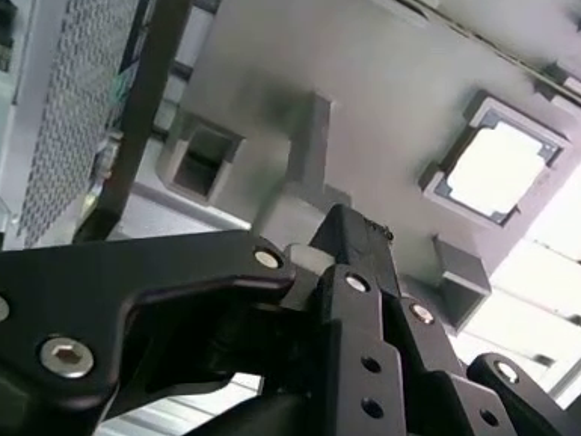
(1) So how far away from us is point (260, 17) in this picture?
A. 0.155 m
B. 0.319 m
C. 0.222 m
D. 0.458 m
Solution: B.
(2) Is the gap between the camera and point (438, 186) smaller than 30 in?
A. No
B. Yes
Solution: B.
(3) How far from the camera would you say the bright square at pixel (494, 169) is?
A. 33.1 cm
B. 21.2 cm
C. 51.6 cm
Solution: A.
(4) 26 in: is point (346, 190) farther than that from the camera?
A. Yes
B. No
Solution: B.
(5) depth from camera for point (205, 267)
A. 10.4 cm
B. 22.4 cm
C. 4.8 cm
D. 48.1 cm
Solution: A.
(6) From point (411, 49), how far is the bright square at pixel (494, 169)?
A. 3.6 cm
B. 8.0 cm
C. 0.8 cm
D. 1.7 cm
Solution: B.
